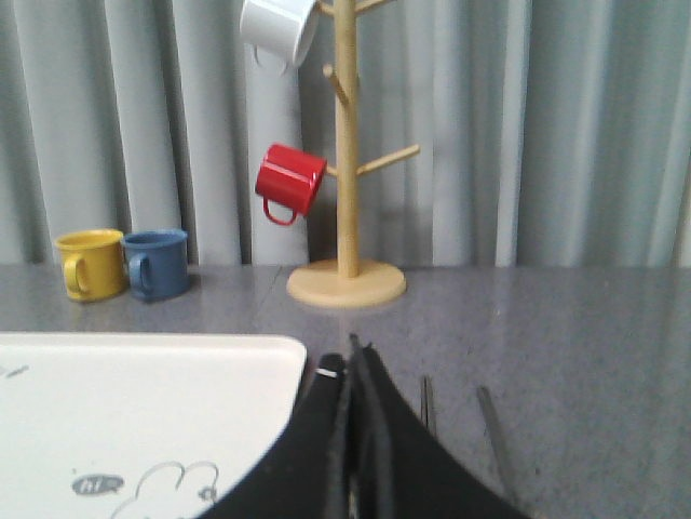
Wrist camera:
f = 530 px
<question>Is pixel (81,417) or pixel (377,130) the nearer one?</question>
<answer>Pixel (81,417)</answer>
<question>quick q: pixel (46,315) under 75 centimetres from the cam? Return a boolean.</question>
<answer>True</answer>
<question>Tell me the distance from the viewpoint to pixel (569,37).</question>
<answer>65.9 centimetres</answer>
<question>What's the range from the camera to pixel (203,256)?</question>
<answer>75.5 centimetres</answer>
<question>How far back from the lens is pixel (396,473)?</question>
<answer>7.0 centimetres</answer>
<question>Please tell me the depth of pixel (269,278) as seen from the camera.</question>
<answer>69.6 centimetres</answer>
